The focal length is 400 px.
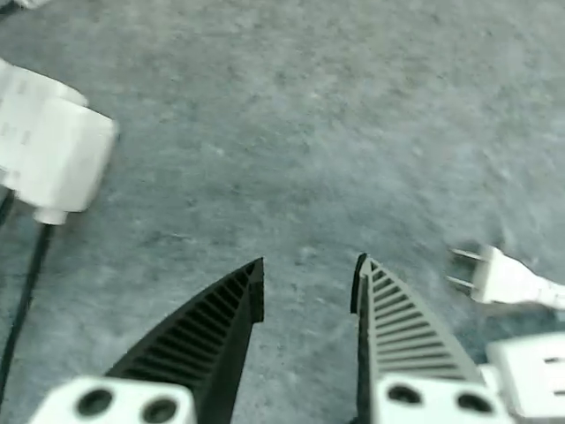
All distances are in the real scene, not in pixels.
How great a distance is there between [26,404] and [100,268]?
7.2 cm

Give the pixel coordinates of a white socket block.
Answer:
(48, 150)

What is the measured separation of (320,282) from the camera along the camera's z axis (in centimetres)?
18.3

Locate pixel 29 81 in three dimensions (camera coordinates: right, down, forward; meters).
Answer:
(-0.113, -0.058, 0.185)

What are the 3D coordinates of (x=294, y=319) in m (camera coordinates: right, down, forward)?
(0.009, 0.051, 0.182)

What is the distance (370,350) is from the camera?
9.1cm

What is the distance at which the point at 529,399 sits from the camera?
158mm

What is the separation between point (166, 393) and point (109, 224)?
13.7 cm

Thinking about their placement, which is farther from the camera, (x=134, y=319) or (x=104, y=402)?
(x=134, y=319)

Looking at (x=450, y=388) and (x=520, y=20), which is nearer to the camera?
(x=450, y=388)

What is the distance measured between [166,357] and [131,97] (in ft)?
0.493

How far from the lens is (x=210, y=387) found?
0.082m

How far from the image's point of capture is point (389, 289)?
11.3 cm

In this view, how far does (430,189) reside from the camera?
185 millimetres

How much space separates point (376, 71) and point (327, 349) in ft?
0.430

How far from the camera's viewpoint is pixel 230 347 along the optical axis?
0.327ft

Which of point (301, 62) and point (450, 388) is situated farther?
point (301, 62)

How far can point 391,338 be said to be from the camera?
0.094m

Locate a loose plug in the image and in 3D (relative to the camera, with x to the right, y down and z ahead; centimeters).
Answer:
[499, 281], at (9.3, 3.1, 16.8)
